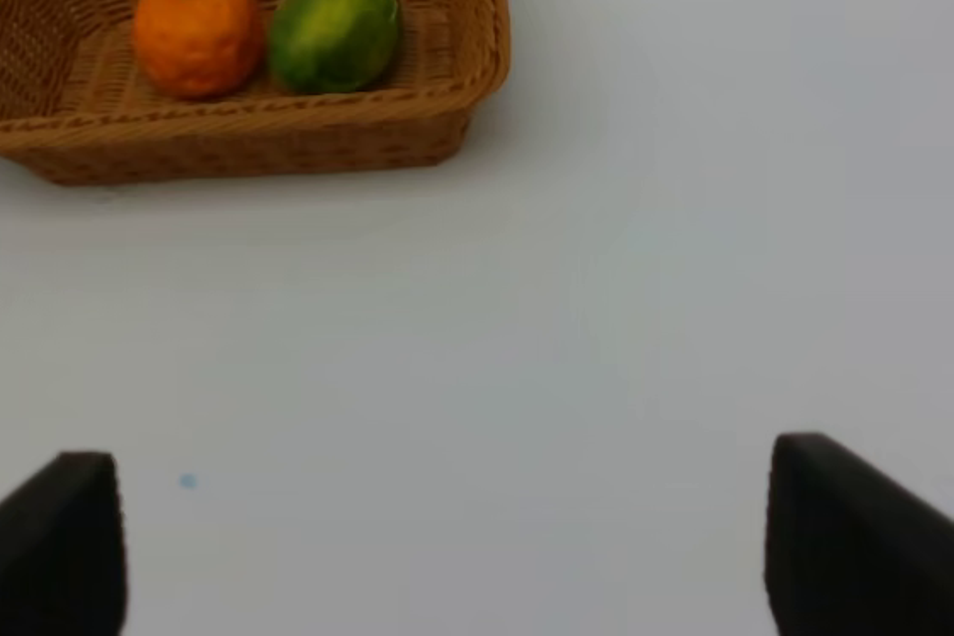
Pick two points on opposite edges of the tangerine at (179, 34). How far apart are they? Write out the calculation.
True size ~ 6.9 cm
Endpoints: (131, 34), (262, 34)
Size in the image = 262 - 131 = 131 px
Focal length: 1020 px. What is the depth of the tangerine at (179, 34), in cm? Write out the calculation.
Distance from the camera = focal length * true size / size in the image = 1020 * 6.9 / 131 = 53.7 cm
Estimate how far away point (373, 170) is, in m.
0.547
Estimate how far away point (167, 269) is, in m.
0.515
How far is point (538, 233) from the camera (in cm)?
50.5
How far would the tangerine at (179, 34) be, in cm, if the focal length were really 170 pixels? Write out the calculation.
Distance from the camera = focal length * true size / size in the image = 170 * 6.9 / 131 = 9.0 cm
